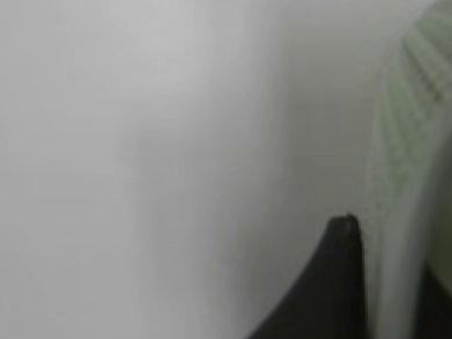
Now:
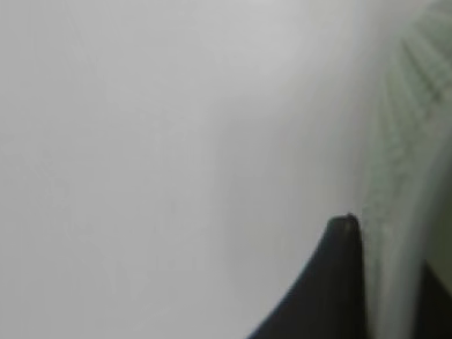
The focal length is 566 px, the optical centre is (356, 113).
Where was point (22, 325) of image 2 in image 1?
out of view
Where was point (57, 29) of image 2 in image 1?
out of view
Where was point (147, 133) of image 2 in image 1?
out of view
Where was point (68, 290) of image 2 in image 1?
out of view
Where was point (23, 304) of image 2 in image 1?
out of view
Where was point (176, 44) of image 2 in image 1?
out of view
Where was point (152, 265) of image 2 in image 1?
out of view
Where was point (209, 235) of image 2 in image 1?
out of view
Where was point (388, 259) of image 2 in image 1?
on the gripper
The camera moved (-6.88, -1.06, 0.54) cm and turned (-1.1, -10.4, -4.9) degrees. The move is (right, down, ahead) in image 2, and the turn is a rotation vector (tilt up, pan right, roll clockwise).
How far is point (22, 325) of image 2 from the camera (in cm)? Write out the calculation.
Match in image 1: out of view, so can't triangulate
Depth ≈ 24.5 cm
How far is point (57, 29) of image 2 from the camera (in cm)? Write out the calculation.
Match in image 1: out of view, so can't triangulate
Depth ≈ 21.7 cm
